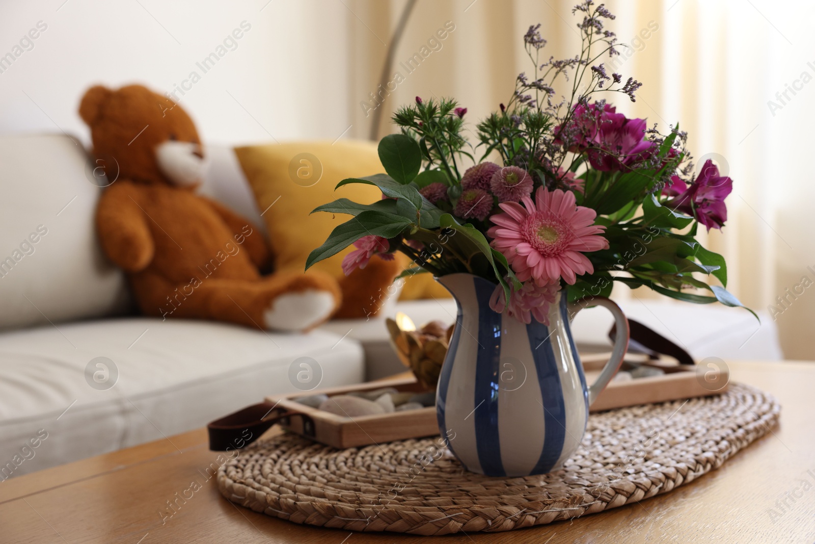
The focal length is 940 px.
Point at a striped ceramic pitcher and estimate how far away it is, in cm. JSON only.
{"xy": [516, 384], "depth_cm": 79.6}
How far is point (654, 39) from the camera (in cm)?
202.4
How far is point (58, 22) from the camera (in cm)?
162.6
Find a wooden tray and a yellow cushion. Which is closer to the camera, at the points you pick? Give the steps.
Wooden tray: pixel (426, 418), depth ≈ 92.1 cm
Yellow cushion: pixel (311, 189), depth ≈ 167.8 cm
Depths: 92.1 < 167.8
Closer to the camera: wooden tray
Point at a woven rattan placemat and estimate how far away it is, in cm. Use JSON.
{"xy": [495, 501], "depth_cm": 76.7}
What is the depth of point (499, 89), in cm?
229.5
